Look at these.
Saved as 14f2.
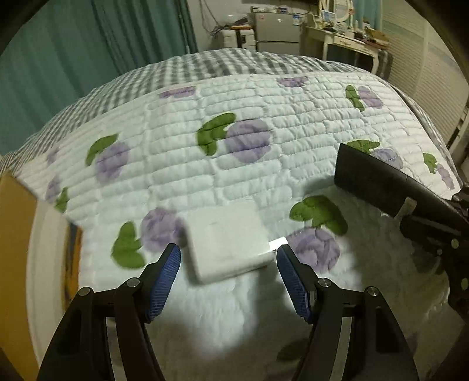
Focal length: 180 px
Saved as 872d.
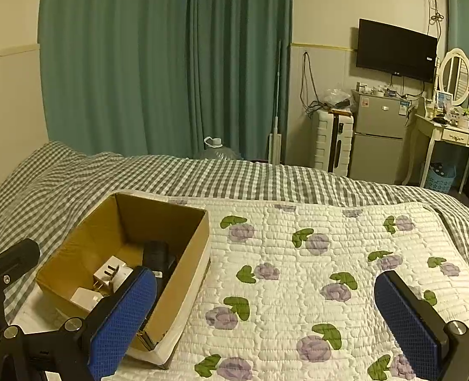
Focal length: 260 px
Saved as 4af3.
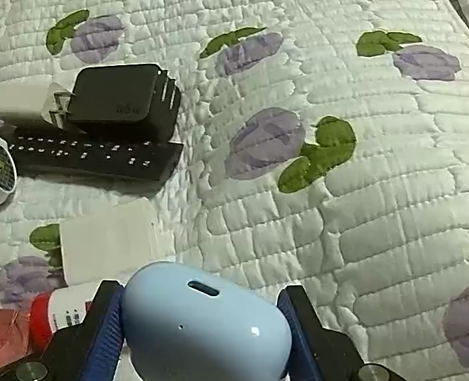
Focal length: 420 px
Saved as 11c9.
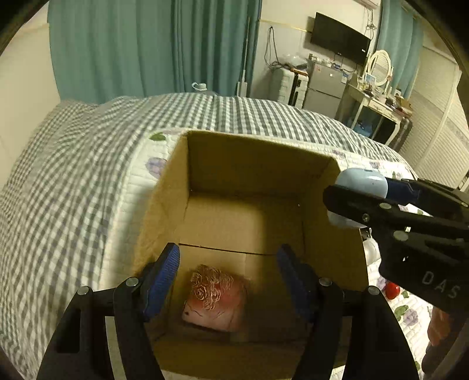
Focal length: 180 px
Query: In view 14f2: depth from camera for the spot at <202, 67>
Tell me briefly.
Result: That's 21.5 centimetres.
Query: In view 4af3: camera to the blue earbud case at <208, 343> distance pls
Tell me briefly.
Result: 9.3 centimetres.
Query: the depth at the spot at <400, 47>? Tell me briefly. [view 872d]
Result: Maybe 159.3 centimetres.
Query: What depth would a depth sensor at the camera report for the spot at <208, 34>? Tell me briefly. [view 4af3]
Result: Somewhere near 30.7 centimetres.
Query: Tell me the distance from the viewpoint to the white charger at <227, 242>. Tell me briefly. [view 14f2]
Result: The camera is 11.7 centimetres from the white charger at <227, 242>.
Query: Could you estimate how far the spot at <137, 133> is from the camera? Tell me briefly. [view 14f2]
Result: 16.4 centimetres, roughly.
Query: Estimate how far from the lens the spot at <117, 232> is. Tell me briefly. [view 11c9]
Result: Estimated at 20.4 centimetres.
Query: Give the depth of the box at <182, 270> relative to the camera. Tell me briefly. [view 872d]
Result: That's 30.4 centimetres.
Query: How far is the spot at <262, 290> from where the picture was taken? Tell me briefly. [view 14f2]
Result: I'd estimate 11.1 centimetres.
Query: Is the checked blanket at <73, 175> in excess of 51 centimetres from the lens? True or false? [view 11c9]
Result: False.
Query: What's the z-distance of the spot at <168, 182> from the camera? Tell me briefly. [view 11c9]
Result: 16.3 centimetres or so.
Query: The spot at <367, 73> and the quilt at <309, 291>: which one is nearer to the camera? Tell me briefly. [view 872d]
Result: The quilt at <309, 291>, I think.
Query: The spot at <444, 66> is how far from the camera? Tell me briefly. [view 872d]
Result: Roughly 148.9 centimetres from the viewpoint.
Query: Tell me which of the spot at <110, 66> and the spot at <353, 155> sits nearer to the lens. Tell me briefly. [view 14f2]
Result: The nearer one is the spot at <353, 155>.
